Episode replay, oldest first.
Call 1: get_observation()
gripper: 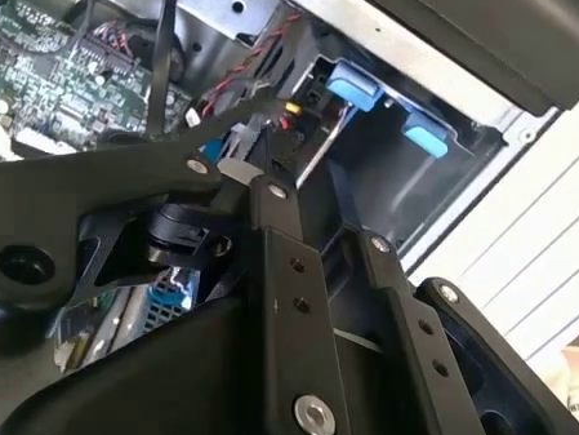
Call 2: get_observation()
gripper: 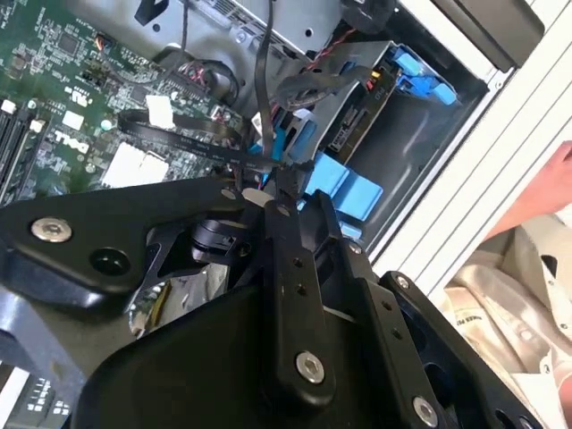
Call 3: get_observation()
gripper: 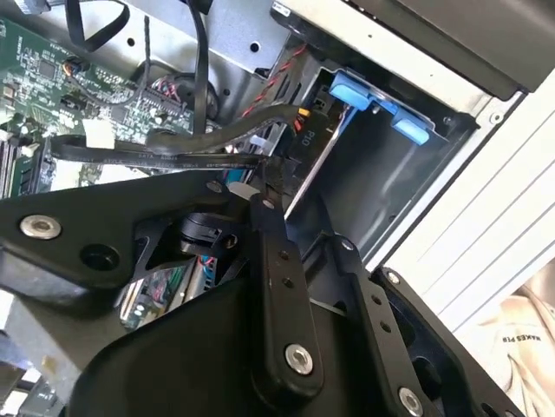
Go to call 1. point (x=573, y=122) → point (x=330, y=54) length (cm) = 25.6
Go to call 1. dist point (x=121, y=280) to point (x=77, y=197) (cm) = 2.2
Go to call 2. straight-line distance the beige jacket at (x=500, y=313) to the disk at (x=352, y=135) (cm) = 60.0
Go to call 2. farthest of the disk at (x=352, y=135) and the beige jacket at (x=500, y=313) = beige jacket
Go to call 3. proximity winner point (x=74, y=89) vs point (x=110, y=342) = point (x=110, y=342)
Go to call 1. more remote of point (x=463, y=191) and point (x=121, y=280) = point (x=463, y=191)
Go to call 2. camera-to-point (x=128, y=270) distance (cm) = 6.9
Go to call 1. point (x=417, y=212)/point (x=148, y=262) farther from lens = point (x=417, y=212)
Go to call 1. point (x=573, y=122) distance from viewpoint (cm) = 34.6
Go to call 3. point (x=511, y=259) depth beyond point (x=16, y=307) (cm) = 32.6
